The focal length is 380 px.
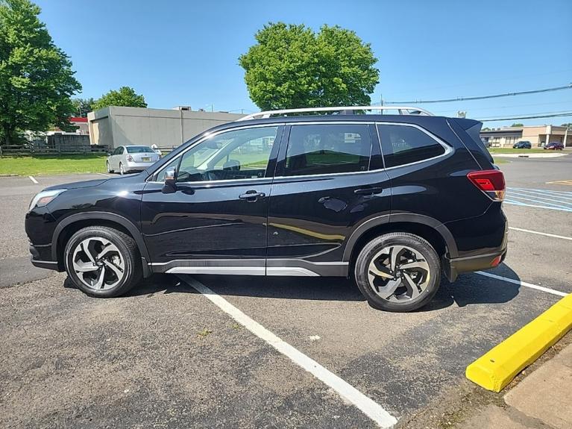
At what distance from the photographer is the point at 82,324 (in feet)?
11.4

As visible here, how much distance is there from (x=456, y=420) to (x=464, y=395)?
0.93 feet

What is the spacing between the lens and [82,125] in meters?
68.6

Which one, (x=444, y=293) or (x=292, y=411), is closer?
(x=292, y=411)

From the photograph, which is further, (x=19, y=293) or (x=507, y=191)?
(x=507, y=191)

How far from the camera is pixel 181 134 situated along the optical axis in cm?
4462

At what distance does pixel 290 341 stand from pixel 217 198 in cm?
150

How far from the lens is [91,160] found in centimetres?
3083

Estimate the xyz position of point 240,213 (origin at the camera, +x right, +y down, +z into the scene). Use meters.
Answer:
(-0.44, -0.01, 3.70)

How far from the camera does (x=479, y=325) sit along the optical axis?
3.49 meters

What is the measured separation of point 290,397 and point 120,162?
20363mm

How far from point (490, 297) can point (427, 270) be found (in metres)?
1.03

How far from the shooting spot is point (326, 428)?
222 cm

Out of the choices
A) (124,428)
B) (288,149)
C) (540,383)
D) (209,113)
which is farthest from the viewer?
(209,113)

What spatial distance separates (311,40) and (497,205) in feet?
129

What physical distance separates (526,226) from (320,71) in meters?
33.4

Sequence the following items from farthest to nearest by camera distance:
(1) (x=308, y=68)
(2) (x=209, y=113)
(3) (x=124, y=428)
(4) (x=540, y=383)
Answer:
(2) (x=209, y=113) > (1) (x=308, y=68) > (4) (x=540, y=383) > (3) (x=124, y=428)

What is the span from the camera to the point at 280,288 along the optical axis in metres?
4.35

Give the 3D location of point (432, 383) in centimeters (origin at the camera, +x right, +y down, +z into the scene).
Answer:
(101, 117, 265)

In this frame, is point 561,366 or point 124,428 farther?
point 561,366

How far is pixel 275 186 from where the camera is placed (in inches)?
145

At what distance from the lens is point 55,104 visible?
109 feet

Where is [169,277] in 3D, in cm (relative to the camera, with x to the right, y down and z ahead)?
(-144, 78, 475)
